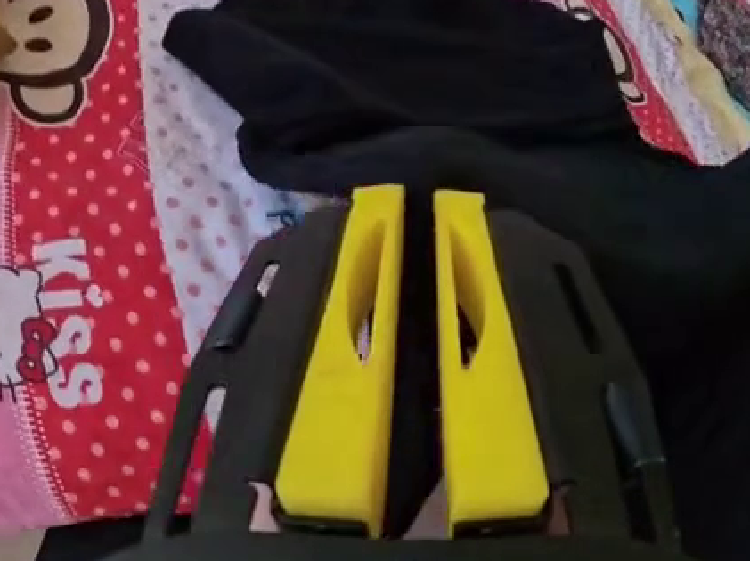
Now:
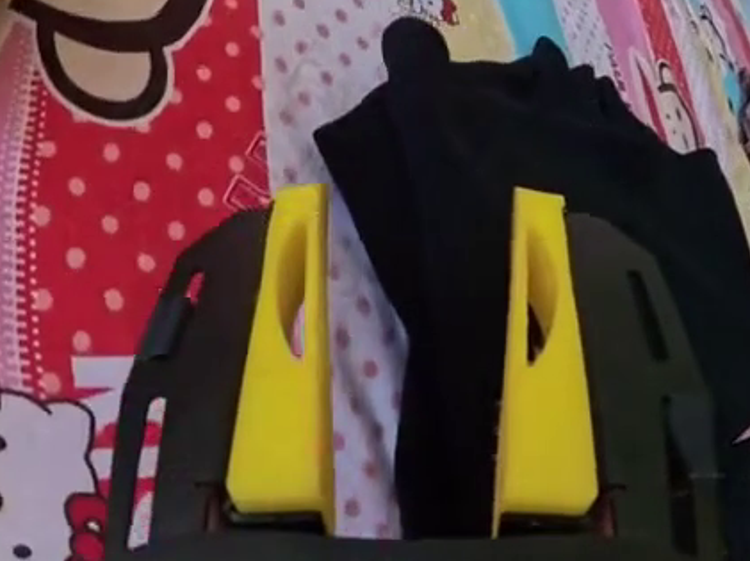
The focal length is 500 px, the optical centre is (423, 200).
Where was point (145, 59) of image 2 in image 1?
[70, 88]
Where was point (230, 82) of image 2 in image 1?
[121, 88]
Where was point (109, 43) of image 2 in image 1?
[49, 84]
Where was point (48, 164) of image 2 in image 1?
[20, 155]
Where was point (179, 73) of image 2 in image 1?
[90, 91]
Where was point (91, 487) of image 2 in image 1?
[37, 317]
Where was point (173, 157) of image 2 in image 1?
[89, 137]
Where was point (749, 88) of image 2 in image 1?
out of view
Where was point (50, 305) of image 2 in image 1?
[21, 223]
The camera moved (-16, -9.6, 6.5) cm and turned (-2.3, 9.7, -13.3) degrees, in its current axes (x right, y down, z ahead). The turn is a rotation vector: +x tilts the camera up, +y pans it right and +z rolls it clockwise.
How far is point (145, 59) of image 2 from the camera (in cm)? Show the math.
In image 1: (70, 88)
Lens distortion: too large to triangulate
Estimated depth: about 19.6 cm
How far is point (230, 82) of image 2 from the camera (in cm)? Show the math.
In image 1: (121, 88)
Lens distortion: too large to triangulate
Estimated depth: about 21.6 cm
